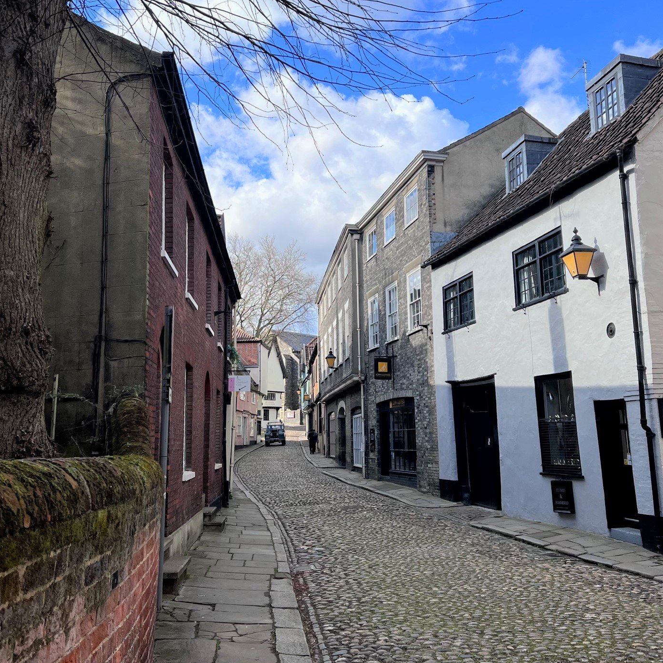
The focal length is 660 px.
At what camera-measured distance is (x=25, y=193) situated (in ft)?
13.4

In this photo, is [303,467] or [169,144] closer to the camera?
[169,144]

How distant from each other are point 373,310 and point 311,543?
41.6 feet

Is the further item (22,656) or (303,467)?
(303,467)

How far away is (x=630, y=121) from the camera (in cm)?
1099

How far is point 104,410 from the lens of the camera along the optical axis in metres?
6.74

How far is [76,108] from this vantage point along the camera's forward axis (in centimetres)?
752

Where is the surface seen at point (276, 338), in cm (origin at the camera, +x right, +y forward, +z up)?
(-587, 7095, -77)

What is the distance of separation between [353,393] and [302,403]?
4656 cm

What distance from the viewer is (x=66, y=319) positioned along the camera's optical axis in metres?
7.05

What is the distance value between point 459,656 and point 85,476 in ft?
12.2

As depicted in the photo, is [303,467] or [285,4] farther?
[303,467]

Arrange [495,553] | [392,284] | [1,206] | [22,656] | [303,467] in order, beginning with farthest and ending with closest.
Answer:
[303,467]
[392,284]
[495,553]
[1,206]
[22,656]

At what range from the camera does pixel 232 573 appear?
8309 mm

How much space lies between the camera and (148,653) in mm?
4374

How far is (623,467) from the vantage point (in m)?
10.5

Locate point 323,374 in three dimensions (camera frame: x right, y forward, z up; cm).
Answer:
(-45, 3657, -239)

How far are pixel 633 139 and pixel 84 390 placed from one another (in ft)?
27.3

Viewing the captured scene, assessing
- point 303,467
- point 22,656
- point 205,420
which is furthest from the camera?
point 303,467

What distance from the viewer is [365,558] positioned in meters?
9.29

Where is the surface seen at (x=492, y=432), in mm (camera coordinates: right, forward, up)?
(3444, 14091, -2162)

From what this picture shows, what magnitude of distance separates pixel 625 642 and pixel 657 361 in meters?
4.85

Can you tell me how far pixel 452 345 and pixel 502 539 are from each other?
583 cm
